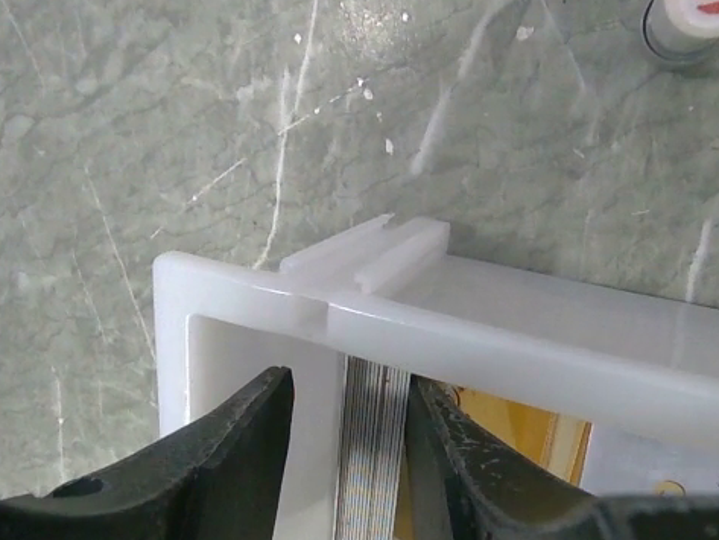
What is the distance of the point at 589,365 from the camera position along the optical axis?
8.8 centimetres

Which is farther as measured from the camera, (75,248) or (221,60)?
(75,248)

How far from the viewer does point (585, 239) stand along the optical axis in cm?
16.1

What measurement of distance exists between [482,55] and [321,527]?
0.13m

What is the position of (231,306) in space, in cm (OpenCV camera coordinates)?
(-2.4, 0.7, 11.1)

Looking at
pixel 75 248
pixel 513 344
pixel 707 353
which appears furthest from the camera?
pixel 75 248

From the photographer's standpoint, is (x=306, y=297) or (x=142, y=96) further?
(x=142, y=96)

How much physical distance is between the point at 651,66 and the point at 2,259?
256mm

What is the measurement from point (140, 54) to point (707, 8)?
0.17 m

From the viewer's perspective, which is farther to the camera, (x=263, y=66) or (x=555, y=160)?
(x=263, y=66)

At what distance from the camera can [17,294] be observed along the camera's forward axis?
0.850ft

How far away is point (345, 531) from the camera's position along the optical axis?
15.8cm

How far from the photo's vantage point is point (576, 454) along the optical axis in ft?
0.47

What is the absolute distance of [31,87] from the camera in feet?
0.75

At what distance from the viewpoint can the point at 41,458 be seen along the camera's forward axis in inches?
11.00

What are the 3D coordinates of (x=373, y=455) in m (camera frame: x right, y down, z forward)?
(0.003, 0.047, 0.147)

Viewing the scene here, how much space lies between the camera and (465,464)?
8.5 centimetres

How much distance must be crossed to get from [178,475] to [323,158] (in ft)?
0.41

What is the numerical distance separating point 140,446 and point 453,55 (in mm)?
198

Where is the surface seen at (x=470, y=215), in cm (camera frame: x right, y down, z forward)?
(3.2, -1.6, 17.3)

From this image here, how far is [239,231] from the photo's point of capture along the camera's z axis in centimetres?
20.6

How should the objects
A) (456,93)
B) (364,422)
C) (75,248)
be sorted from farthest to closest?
(75,248) → (456,93) → (364,422)

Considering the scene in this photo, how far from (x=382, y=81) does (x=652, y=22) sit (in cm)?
7.4
